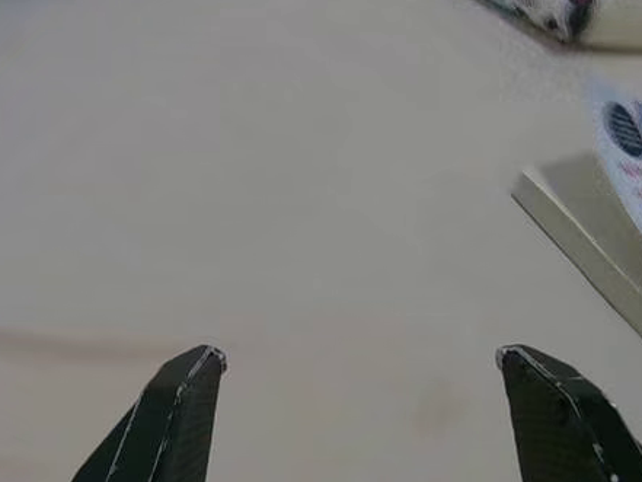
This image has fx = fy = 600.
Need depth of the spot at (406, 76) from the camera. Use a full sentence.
Seen from the camera, the spot at (406, 76) lies at a depth of 50.2 centimetres.
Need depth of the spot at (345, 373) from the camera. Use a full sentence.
Seen from the camera, the spot at (345, 373) lies at a depth of 28.6 centimetres.
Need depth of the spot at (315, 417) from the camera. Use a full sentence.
Seen from the camera, the spot at (315, 417) lies at a depth of 27.0 centimetres.
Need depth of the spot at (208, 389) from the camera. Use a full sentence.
Seen from the camera, the spot at (208, 389) lies at a depth of 10.2 centimetres.
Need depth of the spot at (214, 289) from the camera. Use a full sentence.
Seen from the camera, the spot at (214, 289) lies at a depth of 33.4 centimetres.
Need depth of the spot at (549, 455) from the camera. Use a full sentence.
Seen from the camera, the spot at (549, 455) lies at a depth of 8.8 centimetres.
